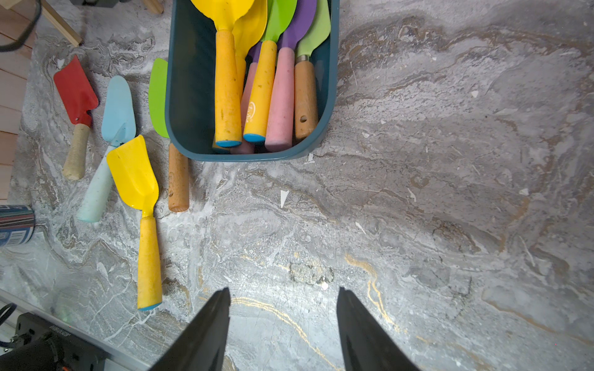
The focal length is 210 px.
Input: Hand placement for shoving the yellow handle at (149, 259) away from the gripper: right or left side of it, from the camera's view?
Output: Right.
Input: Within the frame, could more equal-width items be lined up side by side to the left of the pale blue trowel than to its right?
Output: No.
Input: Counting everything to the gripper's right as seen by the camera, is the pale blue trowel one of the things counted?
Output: No.
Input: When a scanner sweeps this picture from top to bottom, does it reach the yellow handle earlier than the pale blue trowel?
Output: No.
